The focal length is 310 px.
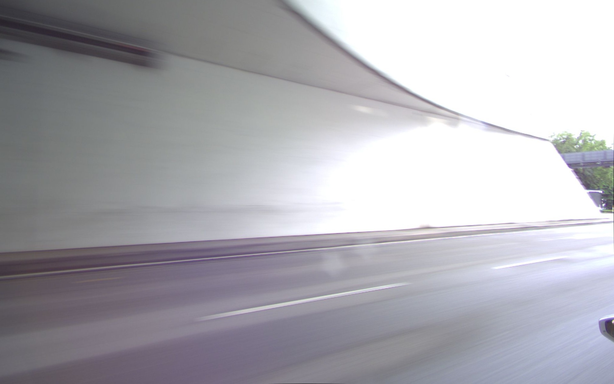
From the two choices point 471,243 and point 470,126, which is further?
point 470,126

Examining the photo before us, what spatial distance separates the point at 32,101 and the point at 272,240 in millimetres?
6077

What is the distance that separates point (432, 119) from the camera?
541 inches

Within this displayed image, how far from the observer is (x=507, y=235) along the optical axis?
36.4ft

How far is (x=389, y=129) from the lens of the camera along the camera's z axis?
12453 millimetres

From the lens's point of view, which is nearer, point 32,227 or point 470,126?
point 32,227

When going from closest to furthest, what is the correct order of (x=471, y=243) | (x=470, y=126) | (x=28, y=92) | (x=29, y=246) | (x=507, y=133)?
1. (x=29, y=246)
2. (x=28, y=92)
3. (x=471, y=243)
4. (x=470, y=126)
5. (x=507, y=133)

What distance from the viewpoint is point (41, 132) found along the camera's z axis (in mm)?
6873

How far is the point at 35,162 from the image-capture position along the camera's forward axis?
6827 mm

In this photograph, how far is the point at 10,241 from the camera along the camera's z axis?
6.53 metres

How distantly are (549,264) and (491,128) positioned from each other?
38.1 feet

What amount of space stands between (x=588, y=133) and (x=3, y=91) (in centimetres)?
7274

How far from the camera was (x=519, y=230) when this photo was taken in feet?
40.1

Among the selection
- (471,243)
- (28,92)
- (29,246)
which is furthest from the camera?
(471,243)

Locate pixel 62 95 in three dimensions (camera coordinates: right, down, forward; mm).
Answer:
(-5510, -2125, 7040)

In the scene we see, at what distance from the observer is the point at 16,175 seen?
21.8 ft

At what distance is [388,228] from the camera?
1060 centimetres

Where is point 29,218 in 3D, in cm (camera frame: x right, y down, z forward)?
(-603, 49, 678)

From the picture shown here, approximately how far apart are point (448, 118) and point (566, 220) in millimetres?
9997

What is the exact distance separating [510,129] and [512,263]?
44.5 feet

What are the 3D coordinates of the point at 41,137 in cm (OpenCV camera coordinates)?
(-584, -119, 687)

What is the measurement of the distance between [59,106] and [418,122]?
1198cm

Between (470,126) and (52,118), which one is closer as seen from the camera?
(52,118)
